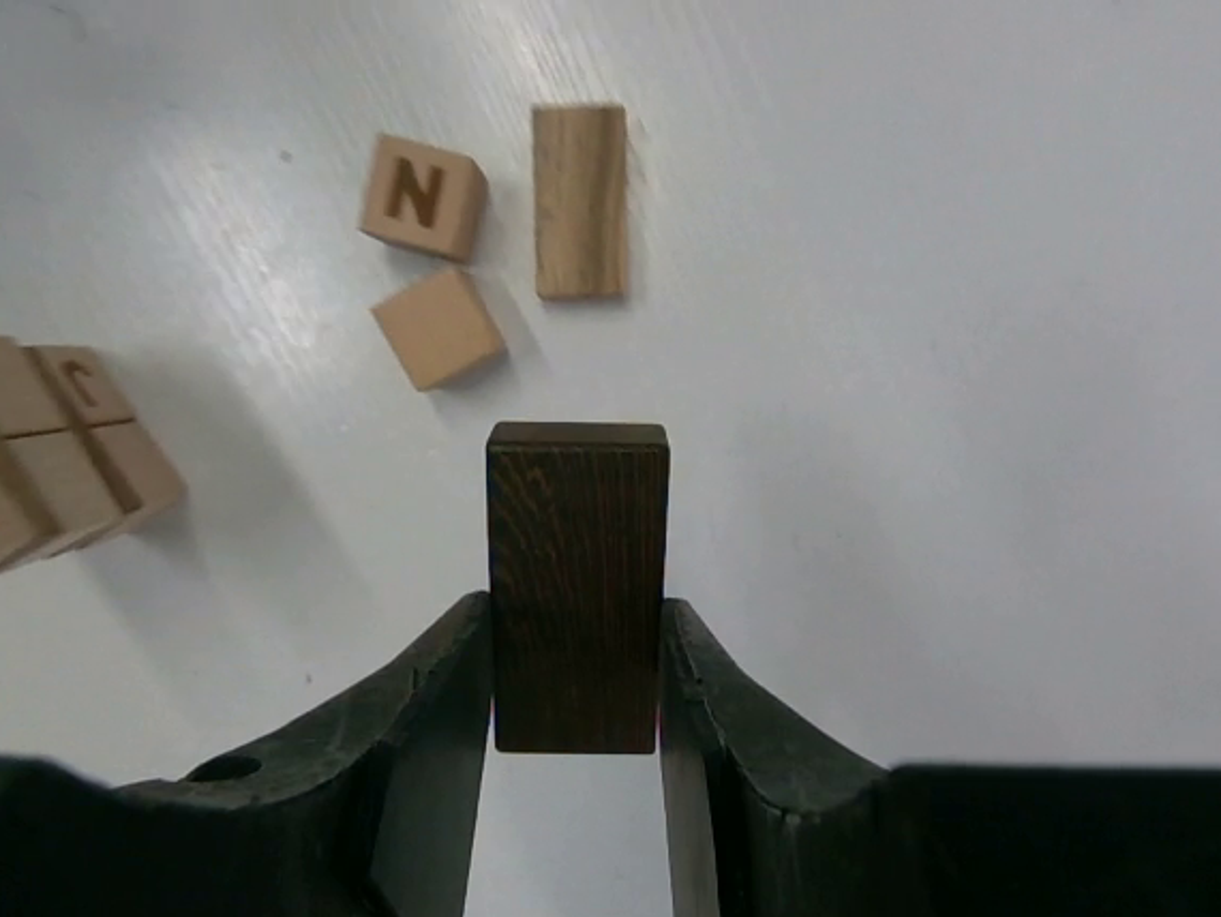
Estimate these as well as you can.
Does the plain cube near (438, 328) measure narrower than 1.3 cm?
no

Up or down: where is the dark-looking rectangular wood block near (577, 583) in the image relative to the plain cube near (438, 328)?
down

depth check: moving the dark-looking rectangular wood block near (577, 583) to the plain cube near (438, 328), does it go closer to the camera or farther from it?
farther

